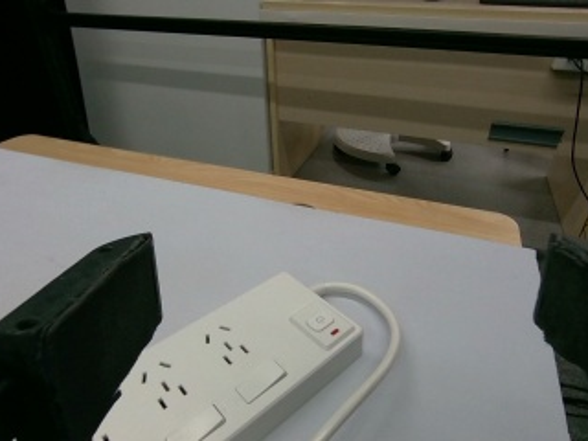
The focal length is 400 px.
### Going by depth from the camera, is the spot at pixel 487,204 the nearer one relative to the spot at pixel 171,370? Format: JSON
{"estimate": false}

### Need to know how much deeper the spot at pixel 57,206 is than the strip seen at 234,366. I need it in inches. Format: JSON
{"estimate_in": 8.5}

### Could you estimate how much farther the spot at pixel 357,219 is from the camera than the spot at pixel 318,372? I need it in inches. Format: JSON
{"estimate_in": 7.0}

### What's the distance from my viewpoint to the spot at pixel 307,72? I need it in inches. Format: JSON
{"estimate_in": 55.5}

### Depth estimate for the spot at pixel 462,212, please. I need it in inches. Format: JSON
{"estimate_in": 18.4}

